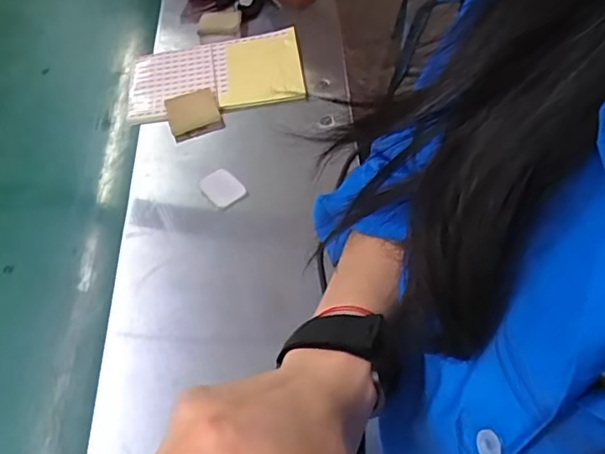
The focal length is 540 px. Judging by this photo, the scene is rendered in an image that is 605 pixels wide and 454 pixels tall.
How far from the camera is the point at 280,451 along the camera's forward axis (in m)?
0.223

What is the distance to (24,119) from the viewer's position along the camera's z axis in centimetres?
68.4

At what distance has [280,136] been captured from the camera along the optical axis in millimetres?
586

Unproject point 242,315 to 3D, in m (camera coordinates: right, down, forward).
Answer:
(-0.054, 0.079, 0.479)

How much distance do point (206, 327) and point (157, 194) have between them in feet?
0.517

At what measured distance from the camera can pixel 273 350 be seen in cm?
46.1

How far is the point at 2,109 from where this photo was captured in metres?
0.693

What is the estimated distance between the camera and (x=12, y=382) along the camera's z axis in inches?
18.36

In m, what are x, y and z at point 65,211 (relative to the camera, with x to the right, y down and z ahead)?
(-0.271, -0.018, 0.597)

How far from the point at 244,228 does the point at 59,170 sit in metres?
0.271

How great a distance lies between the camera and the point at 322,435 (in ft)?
0.775

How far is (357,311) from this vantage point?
29.4 cm

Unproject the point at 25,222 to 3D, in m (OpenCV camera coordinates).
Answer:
(-0.311, -0.005, 0.583)

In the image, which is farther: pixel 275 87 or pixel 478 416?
pixel 275 87

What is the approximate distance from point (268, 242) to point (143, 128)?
0.214 meters

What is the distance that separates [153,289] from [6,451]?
18.2cm

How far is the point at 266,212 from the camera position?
20.92 inches

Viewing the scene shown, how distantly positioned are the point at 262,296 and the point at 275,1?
17.46 inches

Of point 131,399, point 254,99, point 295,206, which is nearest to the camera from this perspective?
point 131,399

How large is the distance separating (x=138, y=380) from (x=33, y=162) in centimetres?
34.3

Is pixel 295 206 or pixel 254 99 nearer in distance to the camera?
pixel 295 206

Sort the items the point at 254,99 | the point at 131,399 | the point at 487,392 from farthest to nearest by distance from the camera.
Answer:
the point at 254,99
the point at 131,399
the point at 487,392

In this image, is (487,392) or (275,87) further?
(275,87)
